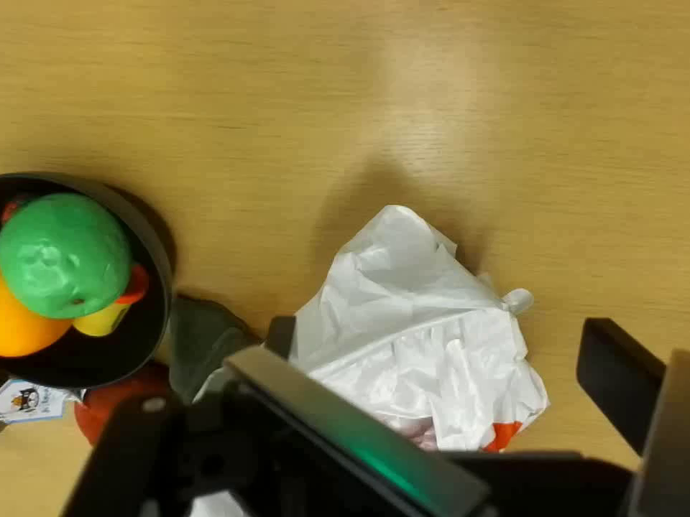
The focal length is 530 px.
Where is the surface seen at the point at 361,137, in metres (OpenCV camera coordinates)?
(0.012, -0.088, 0.385)

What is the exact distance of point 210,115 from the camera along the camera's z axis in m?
0.382

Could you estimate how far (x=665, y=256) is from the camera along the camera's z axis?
0.413m

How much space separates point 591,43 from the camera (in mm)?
353

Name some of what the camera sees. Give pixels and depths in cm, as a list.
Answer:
- bag (395, 302): 32.3 cm

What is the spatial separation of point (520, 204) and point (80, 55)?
0.335 metres

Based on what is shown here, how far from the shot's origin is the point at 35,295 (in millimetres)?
308

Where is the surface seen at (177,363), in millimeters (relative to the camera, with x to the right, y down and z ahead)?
(-137, 86, 428)

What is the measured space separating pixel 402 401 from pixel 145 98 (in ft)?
0.959

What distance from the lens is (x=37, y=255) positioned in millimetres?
301

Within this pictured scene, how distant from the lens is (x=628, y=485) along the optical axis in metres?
0.087

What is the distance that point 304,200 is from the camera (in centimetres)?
40.6

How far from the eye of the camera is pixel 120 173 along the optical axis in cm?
40.2

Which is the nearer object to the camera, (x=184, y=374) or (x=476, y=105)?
(x=476, y=105)

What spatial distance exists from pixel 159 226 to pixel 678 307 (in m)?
0.425

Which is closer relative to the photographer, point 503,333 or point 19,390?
point 503,333

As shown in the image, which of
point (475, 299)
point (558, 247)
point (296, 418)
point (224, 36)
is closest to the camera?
point (296, 418)

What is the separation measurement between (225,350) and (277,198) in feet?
0.416
